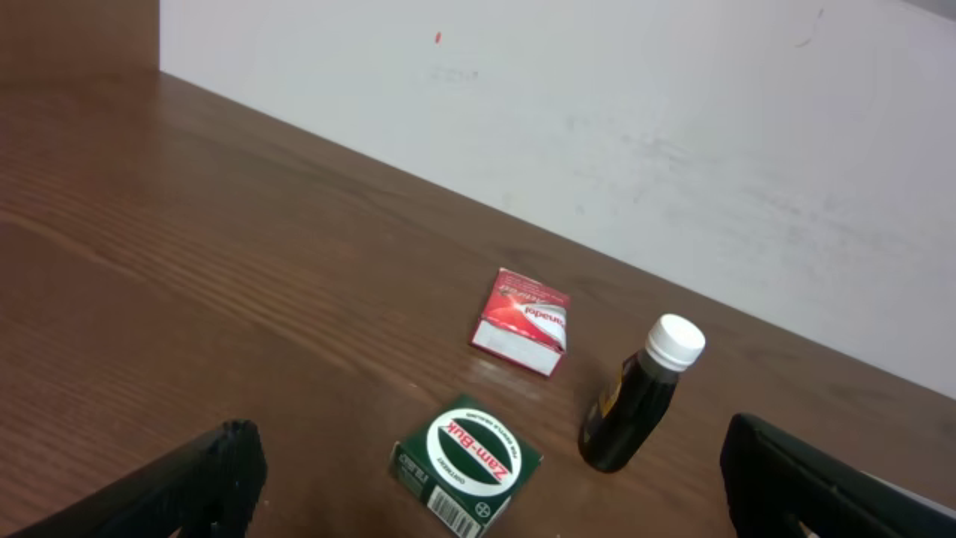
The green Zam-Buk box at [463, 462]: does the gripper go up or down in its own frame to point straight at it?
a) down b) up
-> a)
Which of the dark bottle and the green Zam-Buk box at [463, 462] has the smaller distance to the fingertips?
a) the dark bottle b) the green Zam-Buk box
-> b)
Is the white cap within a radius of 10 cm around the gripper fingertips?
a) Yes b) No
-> b)
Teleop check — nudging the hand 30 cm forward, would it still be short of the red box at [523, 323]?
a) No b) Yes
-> a)
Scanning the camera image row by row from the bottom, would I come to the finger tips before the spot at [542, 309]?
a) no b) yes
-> b)
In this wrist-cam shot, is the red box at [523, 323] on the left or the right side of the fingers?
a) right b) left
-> a)
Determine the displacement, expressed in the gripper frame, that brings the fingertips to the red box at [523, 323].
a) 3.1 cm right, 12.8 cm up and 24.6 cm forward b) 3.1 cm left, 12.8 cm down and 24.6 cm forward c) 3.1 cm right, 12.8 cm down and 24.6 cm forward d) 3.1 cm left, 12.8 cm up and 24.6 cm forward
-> c)
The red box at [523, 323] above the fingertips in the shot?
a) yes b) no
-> a)
